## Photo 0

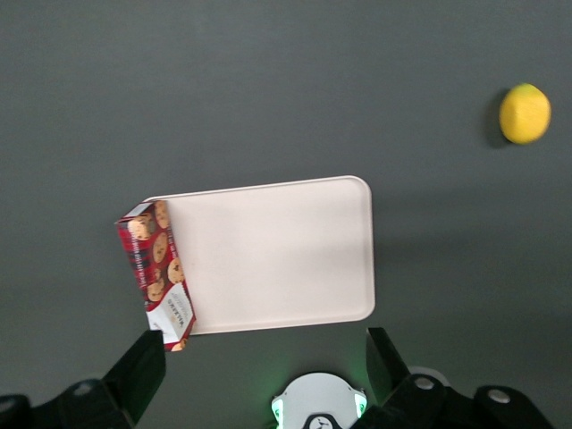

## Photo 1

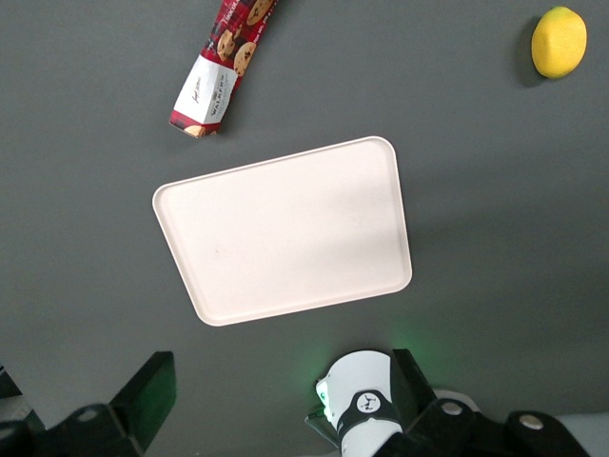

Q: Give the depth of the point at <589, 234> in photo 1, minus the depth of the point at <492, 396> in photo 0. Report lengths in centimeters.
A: 48.2
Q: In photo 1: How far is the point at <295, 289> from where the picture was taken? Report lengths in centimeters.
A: 62.9
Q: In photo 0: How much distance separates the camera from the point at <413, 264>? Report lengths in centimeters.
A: 58.0
